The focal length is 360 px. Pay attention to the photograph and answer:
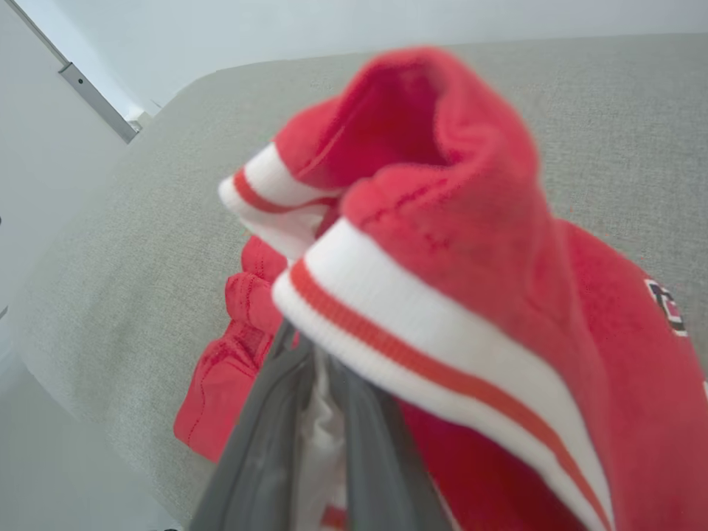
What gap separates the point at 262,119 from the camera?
411mm

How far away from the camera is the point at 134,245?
1.196 feet

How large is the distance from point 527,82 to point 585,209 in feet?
0.468

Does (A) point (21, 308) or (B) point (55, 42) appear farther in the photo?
(B) point (55, 42)

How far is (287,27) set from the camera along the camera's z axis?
0.632m

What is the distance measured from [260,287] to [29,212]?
1226 mm

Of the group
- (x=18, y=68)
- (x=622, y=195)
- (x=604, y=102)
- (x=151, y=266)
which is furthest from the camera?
(x=18, y=68)

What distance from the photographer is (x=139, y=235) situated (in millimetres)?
370

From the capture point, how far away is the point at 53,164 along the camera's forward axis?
1040 millimetres

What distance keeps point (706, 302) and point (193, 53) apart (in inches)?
36.11

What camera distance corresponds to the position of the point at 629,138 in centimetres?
23.6

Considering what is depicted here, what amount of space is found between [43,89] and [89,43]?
20.3cm

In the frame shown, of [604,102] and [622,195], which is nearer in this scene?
[622,195]

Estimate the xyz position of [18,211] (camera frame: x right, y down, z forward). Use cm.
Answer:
(-100.2, -16.5, 101.9)

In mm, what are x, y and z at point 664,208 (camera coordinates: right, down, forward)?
(167, -31, 202)

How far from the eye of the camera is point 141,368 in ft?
0.901

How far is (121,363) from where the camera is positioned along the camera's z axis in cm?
28.8
